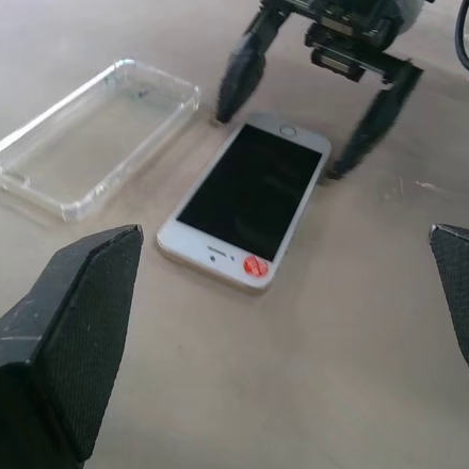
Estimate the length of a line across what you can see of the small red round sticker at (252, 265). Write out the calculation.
Actual size ≈ 1.1 cm
Edges: (244, 261), (267, 272)
Size in the image = sqrt((267 - 244)^2 + (272 - 261)^2) = 25 px
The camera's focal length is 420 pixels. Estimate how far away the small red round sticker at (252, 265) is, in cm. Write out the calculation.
Distance from the camera = focal length * actual size / size in the image = 420 * 1.1 / 25 = 18.5 cm
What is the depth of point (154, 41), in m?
0.298
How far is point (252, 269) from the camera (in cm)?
18.8
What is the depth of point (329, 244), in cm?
20.7
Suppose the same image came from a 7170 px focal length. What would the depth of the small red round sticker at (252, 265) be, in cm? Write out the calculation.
Distance from the camera = focal length * actual size / size in the image = 7170 * 1.1 / 25 = 315.5 cm
